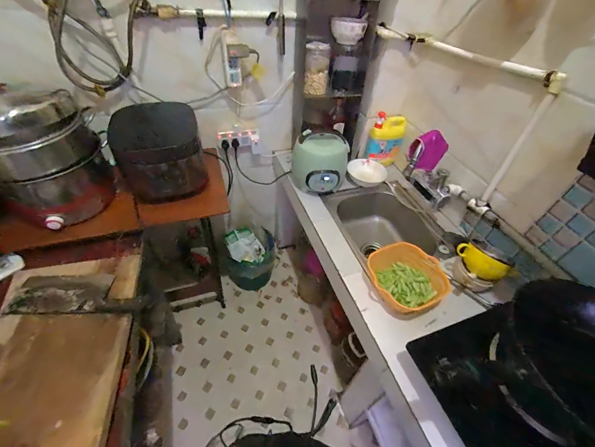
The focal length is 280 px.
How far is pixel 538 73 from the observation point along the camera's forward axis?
2.223 ft

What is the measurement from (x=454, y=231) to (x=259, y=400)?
105.8 cm

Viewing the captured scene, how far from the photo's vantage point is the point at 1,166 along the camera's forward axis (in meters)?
0.681

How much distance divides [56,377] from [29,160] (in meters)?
0.531

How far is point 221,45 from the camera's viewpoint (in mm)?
965

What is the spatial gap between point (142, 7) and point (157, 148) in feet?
1.323

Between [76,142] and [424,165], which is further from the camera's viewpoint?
[424,165]

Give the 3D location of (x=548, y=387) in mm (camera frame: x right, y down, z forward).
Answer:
(454, 296, 494)

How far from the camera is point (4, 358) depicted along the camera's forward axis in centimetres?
57.8

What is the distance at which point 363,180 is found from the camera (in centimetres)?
120.1

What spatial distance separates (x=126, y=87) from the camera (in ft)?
3.143

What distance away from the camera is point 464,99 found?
925 millimetres

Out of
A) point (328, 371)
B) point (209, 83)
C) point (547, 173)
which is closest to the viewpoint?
point (547, 173)

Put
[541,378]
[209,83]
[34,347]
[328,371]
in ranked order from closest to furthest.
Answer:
[541,378] → [34,347] → [209,83] → [328,371]

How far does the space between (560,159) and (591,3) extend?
340 millimetres

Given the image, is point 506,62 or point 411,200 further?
point 411,200

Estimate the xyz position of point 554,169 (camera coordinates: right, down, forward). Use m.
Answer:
(0.692, -0.145, 0.721)

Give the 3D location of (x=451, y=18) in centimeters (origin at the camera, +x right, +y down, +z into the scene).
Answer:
(53.0, -70.3, 92.0)

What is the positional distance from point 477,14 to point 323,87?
1.678 ft

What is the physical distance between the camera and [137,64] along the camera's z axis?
36.87 inches

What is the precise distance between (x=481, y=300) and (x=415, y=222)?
1.300ft

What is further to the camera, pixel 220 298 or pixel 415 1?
pixel 220 298

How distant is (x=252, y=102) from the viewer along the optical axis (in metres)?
1.116
